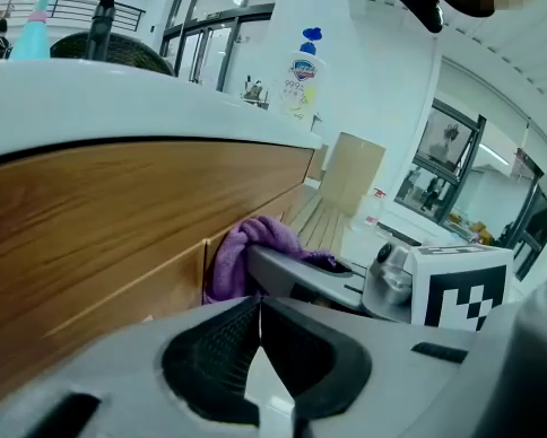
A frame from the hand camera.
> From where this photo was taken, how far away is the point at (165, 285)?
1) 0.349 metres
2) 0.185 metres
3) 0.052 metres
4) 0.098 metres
4) 0.098 metres
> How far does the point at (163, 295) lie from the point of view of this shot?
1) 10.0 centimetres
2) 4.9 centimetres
1) 10.0 centimetres
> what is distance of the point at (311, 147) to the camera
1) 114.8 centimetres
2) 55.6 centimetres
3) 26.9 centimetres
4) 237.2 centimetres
3) 26.9 centimetres
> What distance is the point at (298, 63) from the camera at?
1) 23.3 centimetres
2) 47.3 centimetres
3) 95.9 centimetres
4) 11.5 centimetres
1) 23.3 centimetres
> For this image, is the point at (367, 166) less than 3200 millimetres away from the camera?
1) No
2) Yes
2) Yes
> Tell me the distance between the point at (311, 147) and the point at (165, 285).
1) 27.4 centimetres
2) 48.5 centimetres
1) 27.4 centimetres
